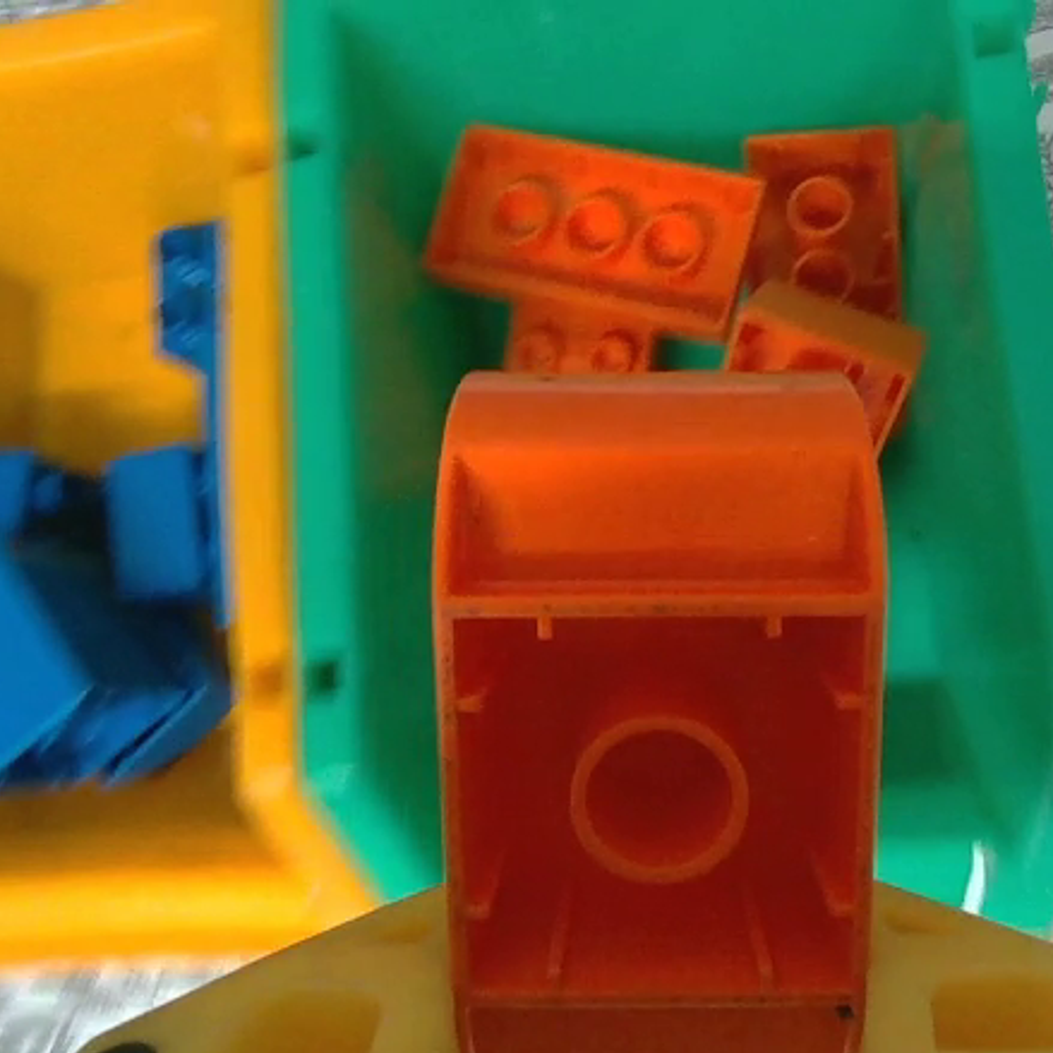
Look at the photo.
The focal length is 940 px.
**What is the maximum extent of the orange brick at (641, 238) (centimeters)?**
6.3 centimeters.

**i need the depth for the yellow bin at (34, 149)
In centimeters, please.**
18.8 centimeters.

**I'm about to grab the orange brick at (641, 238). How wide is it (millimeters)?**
32 millimeters.

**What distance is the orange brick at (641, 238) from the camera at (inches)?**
7.4 inches.

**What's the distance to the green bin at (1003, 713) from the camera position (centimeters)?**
15.5 centimeters.

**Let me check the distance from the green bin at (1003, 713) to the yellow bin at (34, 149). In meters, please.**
0.216 meters.

